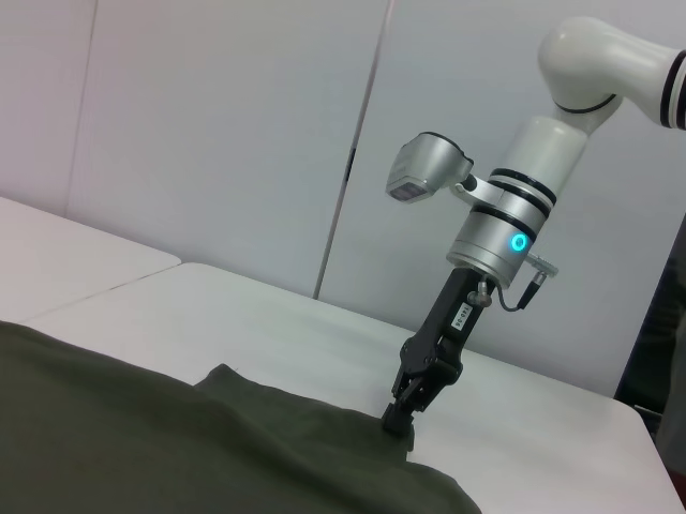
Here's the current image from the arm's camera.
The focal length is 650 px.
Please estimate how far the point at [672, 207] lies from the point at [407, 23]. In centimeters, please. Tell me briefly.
Straight line: 36.5 centimetres.
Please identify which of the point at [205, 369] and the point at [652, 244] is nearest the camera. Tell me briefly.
The point at [205, 369].
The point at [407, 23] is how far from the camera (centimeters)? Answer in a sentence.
That's 75.8 centimetres.
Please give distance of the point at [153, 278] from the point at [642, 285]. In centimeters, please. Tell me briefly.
Roughly 56.6 centimetres.
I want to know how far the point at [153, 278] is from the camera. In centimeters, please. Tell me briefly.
Maybe 76.2 centimetres.
